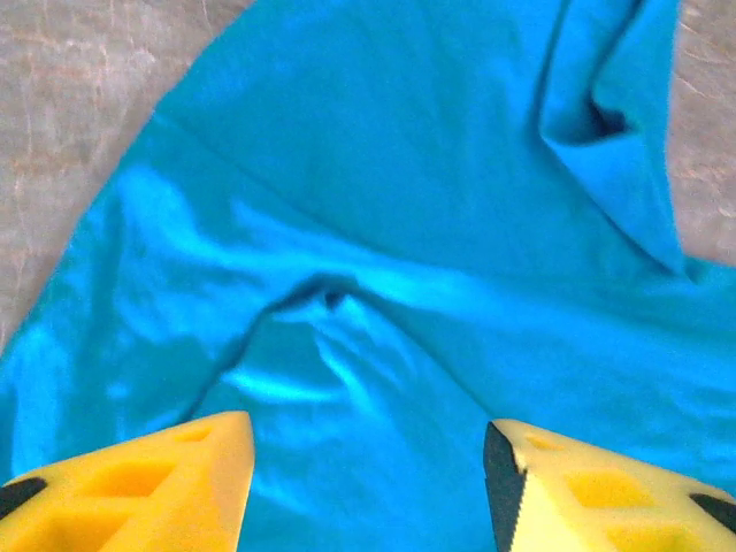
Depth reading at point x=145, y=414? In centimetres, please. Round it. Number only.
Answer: 15
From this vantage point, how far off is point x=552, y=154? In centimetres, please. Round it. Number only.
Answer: 17
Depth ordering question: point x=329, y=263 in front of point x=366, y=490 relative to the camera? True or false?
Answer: True.
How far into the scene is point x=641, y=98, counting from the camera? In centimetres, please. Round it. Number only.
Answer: 17
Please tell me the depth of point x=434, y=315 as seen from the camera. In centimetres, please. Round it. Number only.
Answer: 17
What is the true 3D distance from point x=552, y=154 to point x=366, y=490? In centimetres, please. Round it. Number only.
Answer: 15
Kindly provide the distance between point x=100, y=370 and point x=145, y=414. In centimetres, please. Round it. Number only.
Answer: 2
